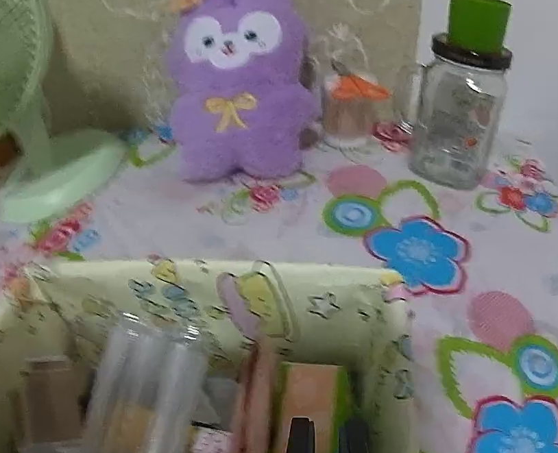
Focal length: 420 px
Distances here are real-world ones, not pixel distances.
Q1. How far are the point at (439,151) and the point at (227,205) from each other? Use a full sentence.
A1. Taking depth into account, the point at (439,151) and the point at (227,205) are 19.9cm apart.

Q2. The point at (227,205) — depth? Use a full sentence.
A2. The distance from the camera to the point at (227,205) is 38.2cm.

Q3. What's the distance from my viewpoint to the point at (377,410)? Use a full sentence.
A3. The distance between the lens and the point at (377,410) is 14.4cm.

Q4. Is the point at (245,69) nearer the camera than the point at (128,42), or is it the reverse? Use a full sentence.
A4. Of the point at (245,69) and the point at (128,42), the lower depth value goes to the point at (245,69).

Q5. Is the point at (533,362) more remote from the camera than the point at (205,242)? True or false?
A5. False.

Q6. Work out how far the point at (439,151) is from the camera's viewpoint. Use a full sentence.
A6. The distance from the camera to the point at (439,151) is 36.7cm.

